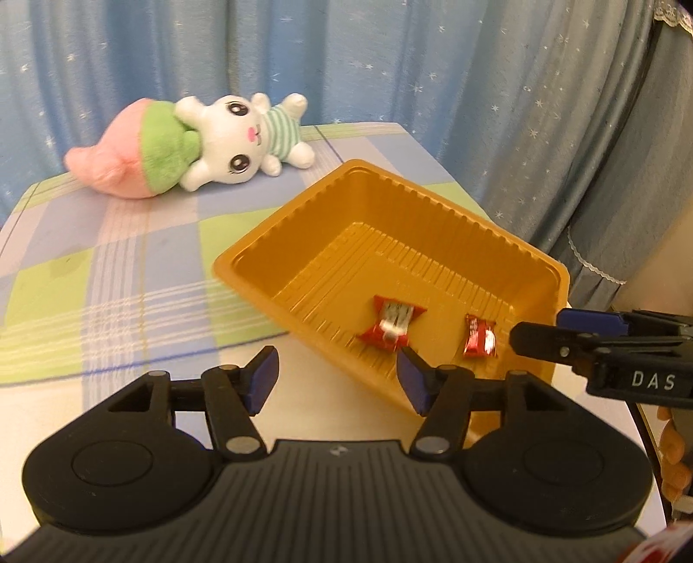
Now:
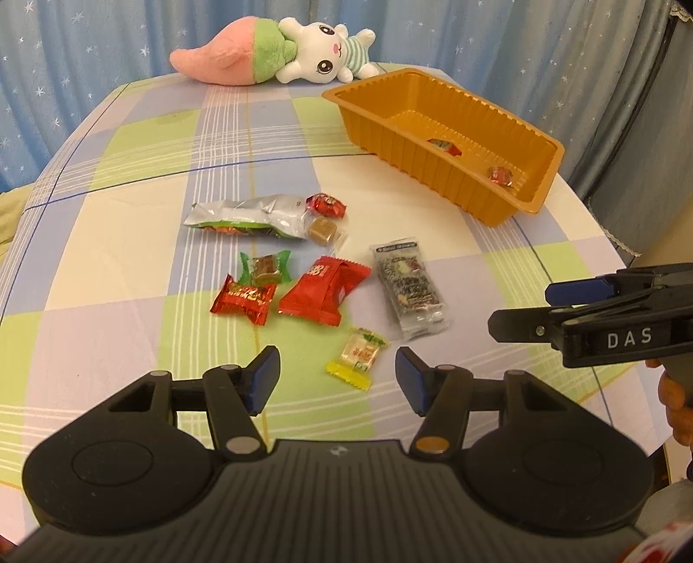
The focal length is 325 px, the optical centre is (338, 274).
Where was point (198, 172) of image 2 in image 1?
[90, 378]
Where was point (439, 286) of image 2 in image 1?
hidden
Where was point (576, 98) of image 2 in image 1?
[552, 124]
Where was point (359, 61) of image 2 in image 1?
[287, 143]
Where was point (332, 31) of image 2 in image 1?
[246, 109]
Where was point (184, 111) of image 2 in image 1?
[78, 251]
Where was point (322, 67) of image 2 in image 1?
[235, 165]
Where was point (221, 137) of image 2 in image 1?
[112, 312]
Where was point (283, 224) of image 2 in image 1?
hidden
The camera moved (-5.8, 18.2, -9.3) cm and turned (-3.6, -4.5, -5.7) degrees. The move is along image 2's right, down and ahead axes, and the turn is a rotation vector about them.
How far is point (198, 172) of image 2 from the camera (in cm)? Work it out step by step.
In image 1: (90, 378)
Lens distortion: too large to triangulate
Estimated depth ≈ 34.3 cm
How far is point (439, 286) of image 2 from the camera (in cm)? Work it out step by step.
In image 1: hidden, so can't triangulate
Estimated depth ≈ 27.4 cm
